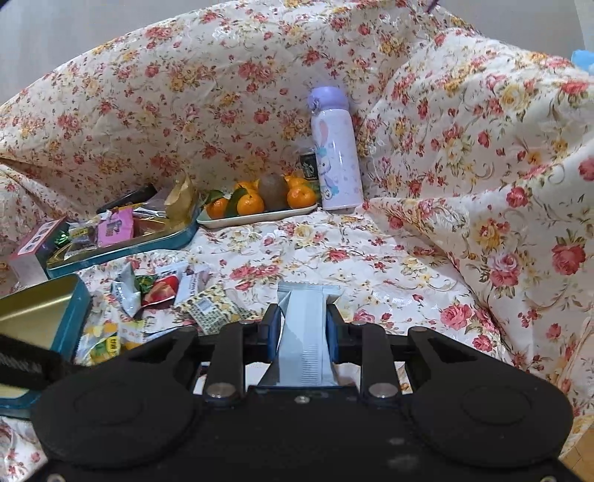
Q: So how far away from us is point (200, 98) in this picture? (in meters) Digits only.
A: 0.397
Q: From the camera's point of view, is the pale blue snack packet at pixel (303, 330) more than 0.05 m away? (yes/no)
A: yes
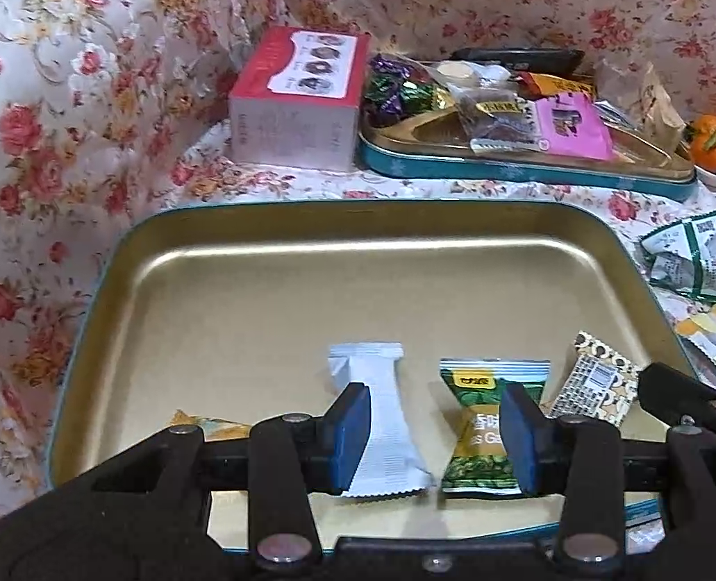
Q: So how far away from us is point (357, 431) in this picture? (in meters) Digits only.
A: 0.119
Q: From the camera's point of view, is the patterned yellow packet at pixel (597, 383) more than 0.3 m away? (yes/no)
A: no
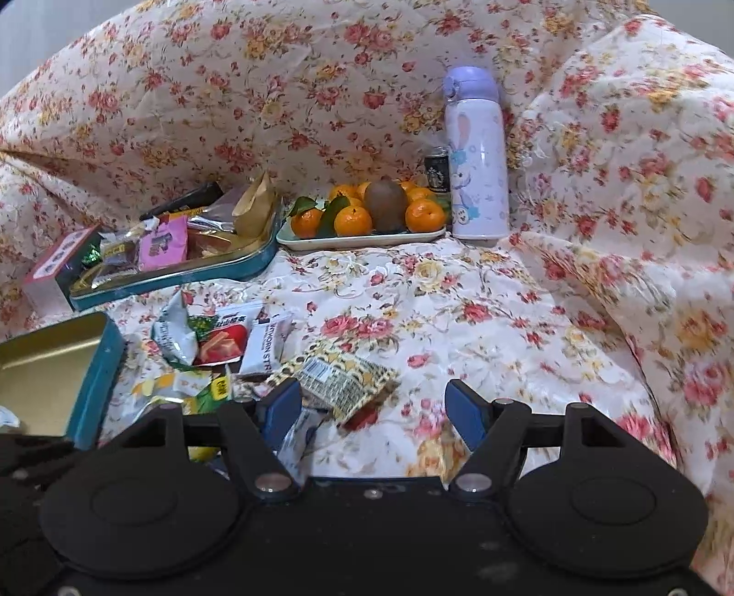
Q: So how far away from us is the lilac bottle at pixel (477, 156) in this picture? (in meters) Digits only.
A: 0.314
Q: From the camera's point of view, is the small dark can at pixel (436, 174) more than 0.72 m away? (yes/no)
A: no
